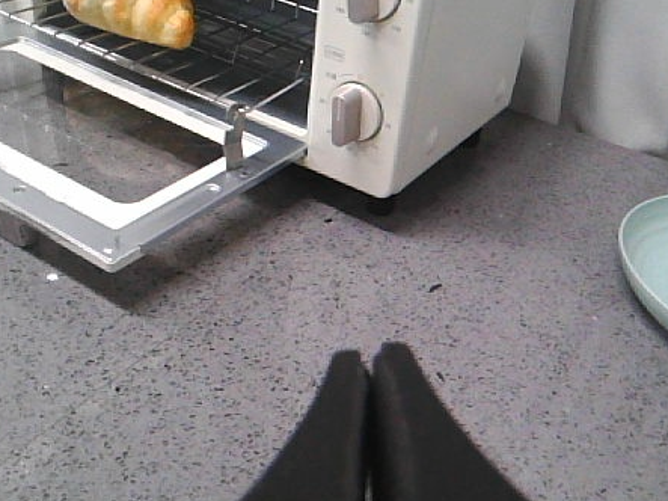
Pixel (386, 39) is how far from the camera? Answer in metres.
About 0.399 metres.
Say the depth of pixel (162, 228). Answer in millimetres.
About 392 millimetres.
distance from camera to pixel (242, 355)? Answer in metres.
About 0.368 metres.
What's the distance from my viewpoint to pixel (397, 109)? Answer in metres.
About 0.417 metres.
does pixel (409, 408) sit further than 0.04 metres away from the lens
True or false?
True.
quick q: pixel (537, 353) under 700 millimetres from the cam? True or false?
True.
